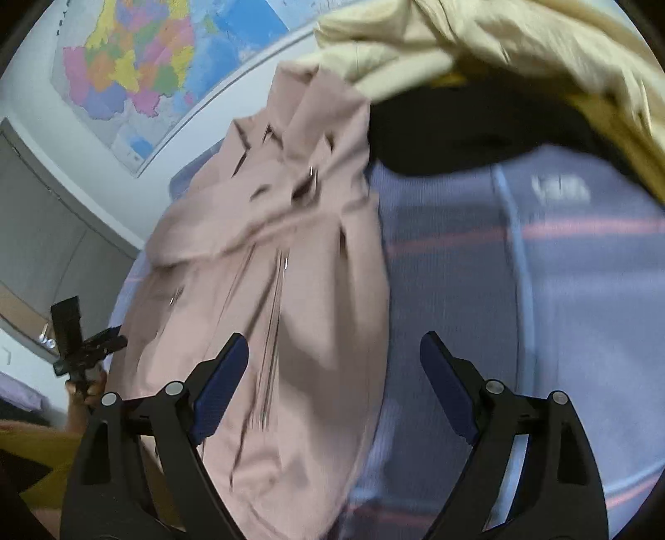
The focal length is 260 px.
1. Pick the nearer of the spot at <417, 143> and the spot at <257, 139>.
The spot at <417, 143>.
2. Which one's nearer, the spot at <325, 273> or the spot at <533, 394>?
The spot at <533, 394>.
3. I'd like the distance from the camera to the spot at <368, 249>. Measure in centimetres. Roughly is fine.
18 cm.
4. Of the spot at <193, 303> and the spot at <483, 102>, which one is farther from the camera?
The spot at <193, 303>.
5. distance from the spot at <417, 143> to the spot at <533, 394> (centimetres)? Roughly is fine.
20 cm.
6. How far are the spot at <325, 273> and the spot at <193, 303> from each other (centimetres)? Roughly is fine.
16 cm.
